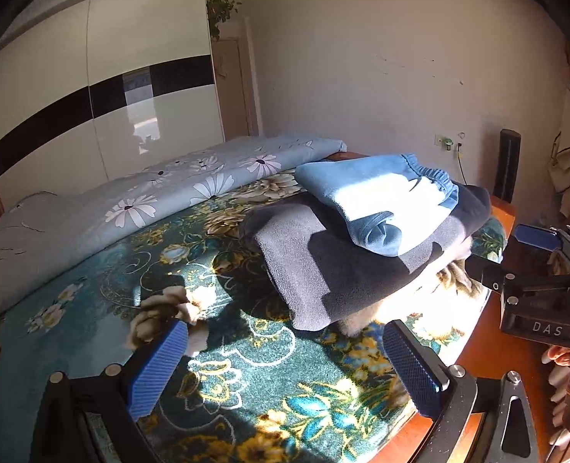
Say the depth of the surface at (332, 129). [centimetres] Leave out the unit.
235.9
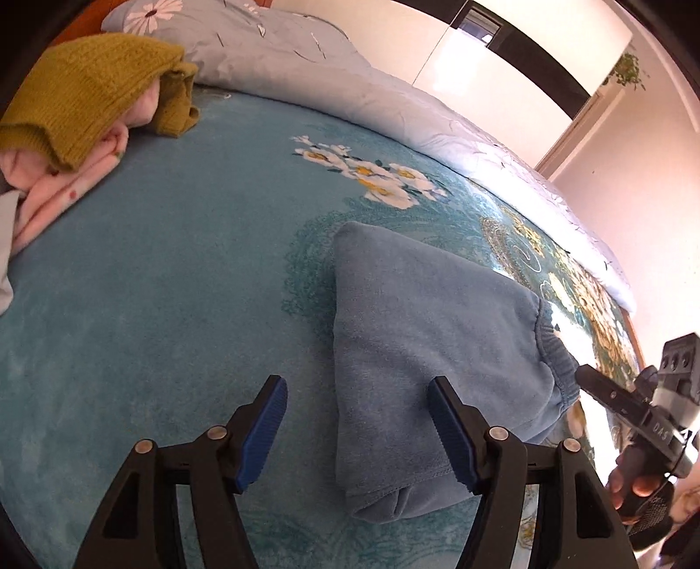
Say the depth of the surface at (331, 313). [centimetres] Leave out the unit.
17.9
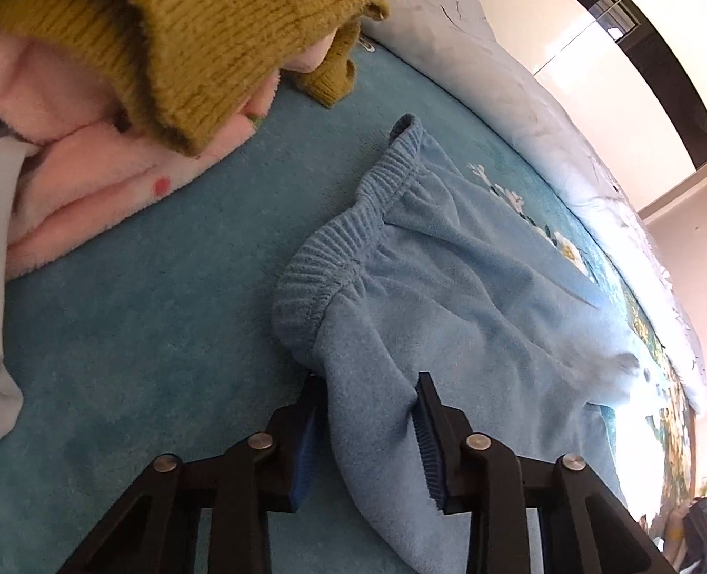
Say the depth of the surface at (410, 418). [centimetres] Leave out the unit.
10.6
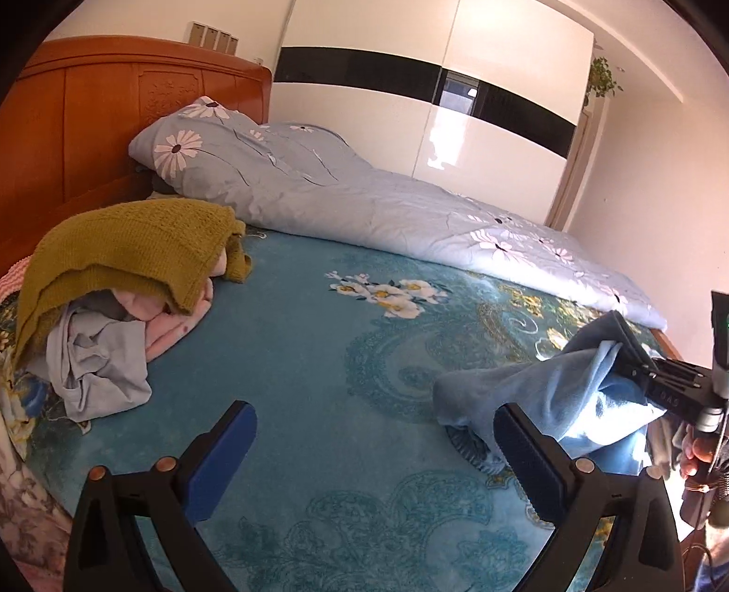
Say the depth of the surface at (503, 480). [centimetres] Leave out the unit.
24.3
